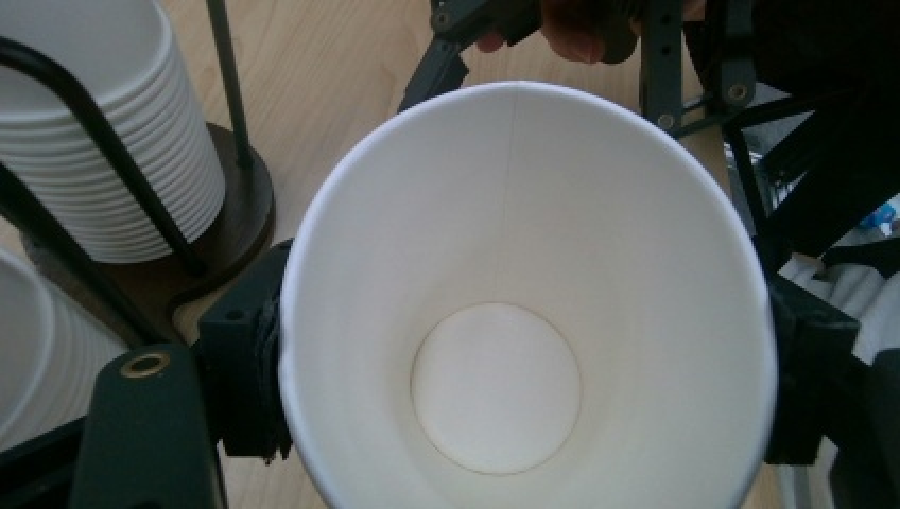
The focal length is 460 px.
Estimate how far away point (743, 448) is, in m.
0.063
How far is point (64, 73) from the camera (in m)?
0.114
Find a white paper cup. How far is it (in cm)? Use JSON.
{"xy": [527, 365], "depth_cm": 12.0}
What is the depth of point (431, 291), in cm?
11.3
